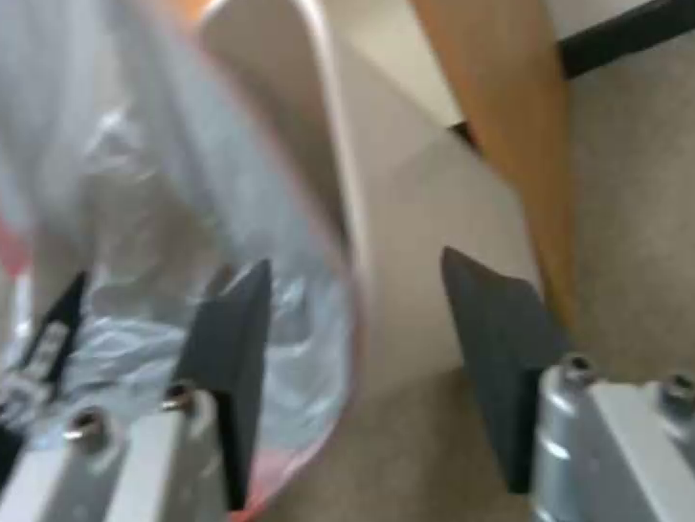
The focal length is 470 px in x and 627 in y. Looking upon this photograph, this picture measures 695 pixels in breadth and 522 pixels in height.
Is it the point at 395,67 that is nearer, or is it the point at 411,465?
the point at 395,67

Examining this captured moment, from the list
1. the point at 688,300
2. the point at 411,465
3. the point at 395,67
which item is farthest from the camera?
the point at 411,465

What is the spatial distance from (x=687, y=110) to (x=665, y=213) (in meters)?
0.12

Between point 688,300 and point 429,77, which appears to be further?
point 688,300

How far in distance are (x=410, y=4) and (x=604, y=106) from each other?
1.486 feet

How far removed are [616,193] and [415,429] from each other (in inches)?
13.33

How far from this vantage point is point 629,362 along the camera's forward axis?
51.2cm

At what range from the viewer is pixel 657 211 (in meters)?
0.56

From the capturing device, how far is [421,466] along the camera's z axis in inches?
23.20

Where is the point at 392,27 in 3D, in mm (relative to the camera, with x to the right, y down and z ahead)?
(34, -132, 346)

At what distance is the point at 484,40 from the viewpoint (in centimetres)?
42.0

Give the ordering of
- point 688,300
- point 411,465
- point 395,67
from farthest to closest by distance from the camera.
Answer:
point 411,465
point 688,300
point 395,67

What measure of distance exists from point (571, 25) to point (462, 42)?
39.3 centimetres

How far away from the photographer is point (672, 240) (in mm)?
539

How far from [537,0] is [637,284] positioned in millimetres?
298

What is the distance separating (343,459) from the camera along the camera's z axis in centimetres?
65.6

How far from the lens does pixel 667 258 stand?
53.5cm

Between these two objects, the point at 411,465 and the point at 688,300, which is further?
the point at 411,465

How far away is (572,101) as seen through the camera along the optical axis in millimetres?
691

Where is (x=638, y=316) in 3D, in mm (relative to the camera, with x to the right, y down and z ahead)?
(320, 45, 525)

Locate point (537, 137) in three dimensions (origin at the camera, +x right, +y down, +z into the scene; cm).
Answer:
(21.4, -10.5, 53.1)

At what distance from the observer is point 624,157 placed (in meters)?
0.61

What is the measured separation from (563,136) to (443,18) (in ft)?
1.19
